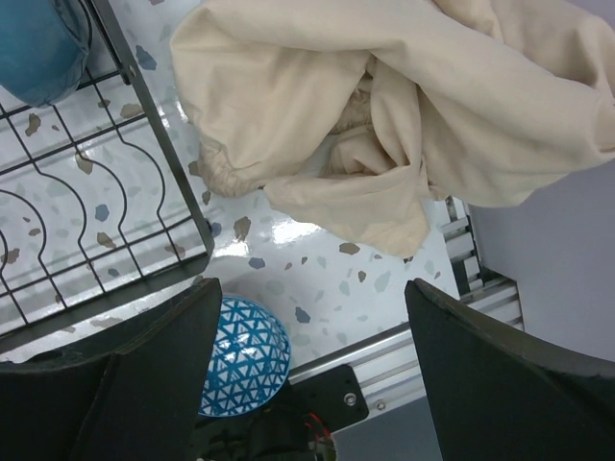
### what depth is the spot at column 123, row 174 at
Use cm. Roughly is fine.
About 33 cm from the camera.

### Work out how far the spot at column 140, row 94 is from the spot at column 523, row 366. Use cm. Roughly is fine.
roughly 34 cm

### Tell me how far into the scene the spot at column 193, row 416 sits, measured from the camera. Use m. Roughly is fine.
It's 0.11 m away.

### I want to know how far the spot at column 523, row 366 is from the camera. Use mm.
Close to 64 mm.

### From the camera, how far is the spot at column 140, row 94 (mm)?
Somewhere near 318 mm.

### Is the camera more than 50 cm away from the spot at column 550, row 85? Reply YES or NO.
NO

